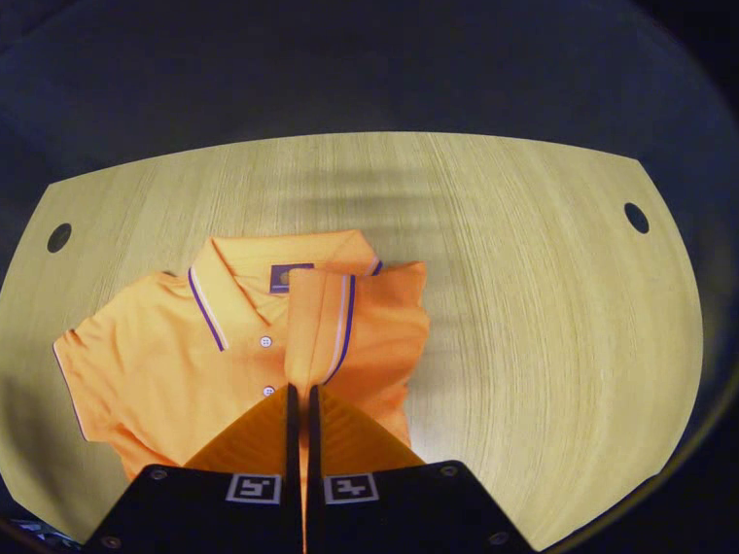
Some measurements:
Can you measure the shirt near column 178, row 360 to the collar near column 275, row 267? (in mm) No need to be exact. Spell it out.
one hundred thirty-five millimetres

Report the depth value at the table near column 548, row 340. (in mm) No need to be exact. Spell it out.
two hundred sixty-one millimetres

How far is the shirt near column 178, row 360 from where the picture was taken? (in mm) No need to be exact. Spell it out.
two hundred thirty-three millimetres

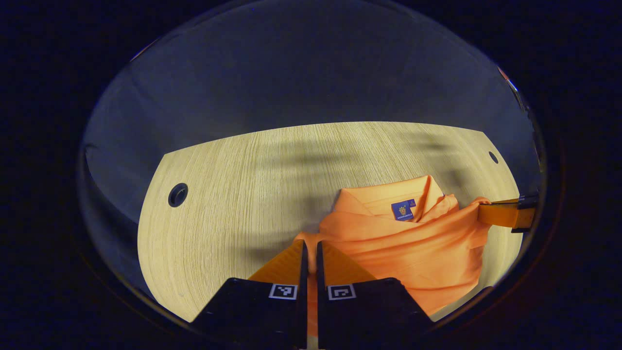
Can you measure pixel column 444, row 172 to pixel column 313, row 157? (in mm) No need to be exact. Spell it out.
two hundred sixty-five millimetres

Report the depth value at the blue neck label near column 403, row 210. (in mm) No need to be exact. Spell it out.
one hundred ninety-one millimetres

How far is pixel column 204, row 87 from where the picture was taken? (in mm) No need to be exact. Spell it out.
one hundred seventy-two millimetres

